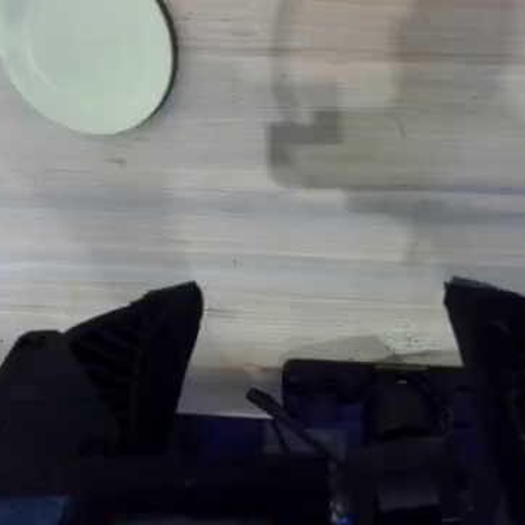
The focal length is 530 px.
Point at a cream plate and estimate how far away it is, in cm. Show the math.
Position in the image: (85, 50)
Opposite edges: (5, 67), (174, 67)
Span in the image = 174 - 5 = 169 px
True span ≈ 11.4 cm
Distance = focal length × true span / span in the image = 530 × 11.4 / 169 = 35.8 cm
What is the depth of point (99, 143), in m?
0.378
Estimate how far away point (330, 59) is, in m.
0.345
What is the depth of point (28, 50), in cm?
34.7
